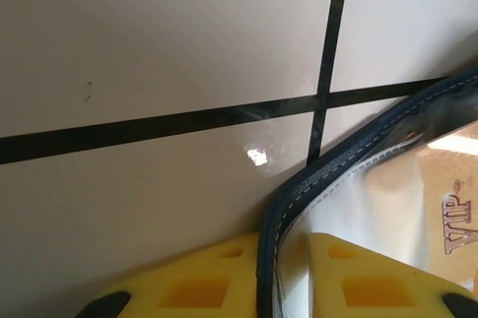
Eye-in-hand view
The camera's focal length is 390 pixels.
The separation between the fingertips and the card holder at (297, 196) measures 1.5 centimeters.
